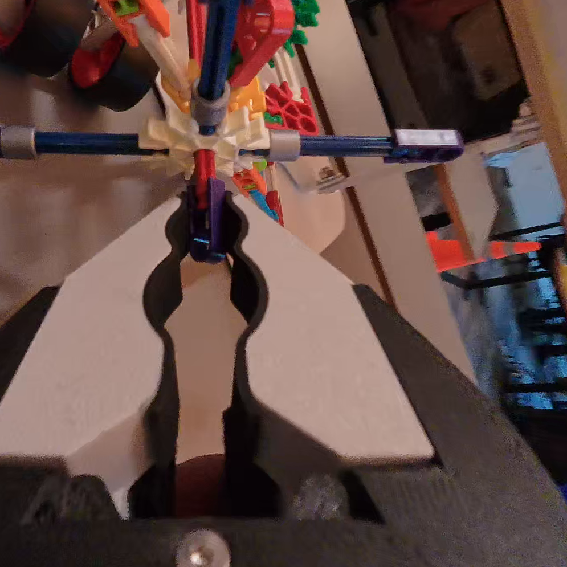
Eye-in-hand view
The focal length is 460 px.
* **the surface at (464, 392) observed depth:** 8 centimetres
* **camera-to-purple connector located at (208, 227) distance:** 13 centimetres
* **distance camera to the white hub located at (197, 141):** 12 centimetres
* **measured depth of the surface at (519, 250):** 305 centimetres
